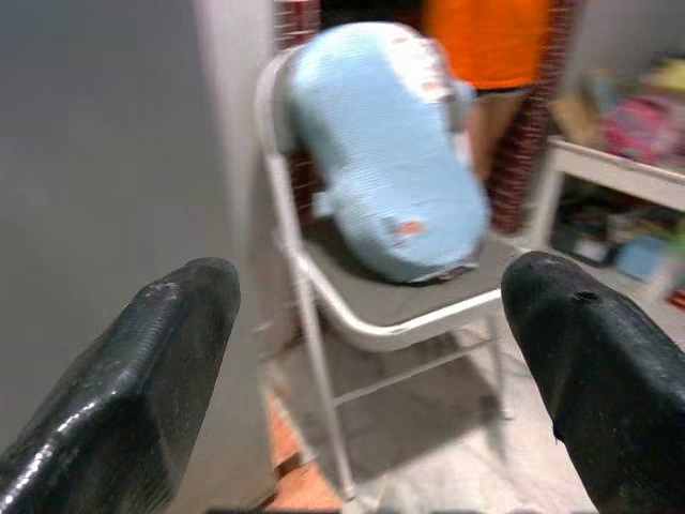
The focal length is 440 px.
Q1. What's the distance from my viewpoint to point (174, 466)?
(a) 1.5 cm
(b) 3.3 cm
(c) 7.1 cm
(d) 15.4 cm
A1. c

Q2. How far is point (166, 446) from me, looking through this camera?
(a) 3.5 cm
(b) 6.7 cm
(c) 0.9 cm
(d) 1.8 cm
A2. b

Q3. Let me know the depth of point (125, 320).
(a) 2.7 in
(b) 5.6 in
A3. a

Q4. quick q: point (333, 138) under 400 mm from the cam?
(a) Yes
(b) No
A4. b

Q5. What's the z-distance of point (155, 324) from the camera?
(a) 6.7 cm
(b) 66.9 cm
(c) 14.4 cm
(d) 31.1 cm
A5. a

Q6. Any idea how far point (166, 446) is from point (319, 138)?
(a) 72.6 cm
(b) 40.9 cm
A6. a

